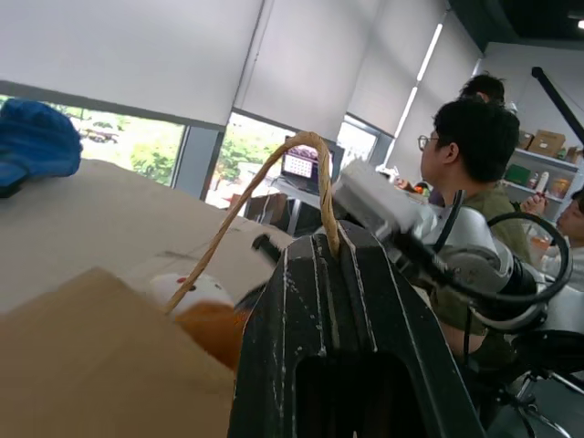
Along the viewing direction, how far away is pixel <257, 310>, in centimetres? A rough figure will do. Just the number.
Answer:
7
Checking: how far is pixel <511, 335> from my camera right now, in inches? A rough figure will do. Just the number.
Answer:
13
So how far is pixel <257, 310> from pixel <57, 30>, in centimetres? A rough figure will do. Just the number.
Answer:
113
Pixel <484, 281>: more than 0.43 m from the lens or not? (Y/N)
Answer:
N
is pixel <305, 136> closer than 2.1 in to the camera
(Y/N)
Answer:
N
